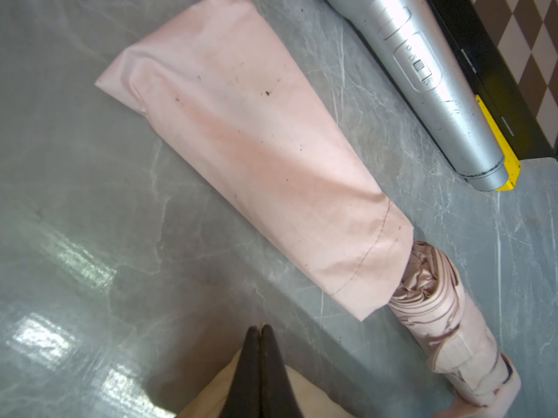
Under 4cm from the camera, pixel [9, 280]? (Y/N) N
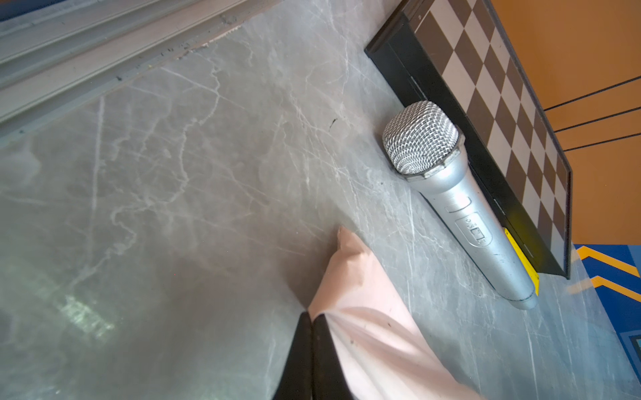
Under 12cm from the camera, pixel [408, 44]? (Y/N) N
